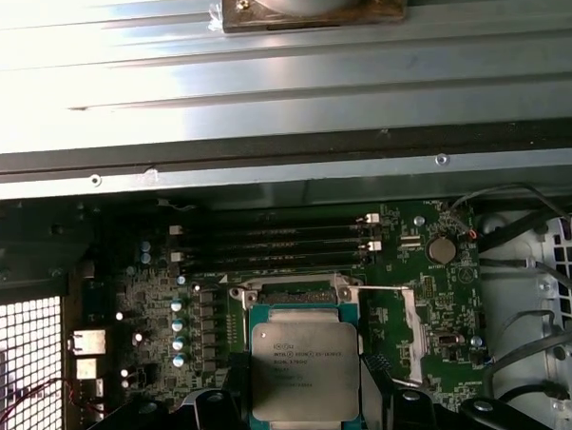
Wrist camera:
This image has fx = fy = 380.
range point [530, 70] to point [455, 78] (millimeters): 62
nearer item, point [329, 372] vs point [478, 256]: point [329, 372]
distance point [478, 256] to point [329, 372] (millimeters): 218
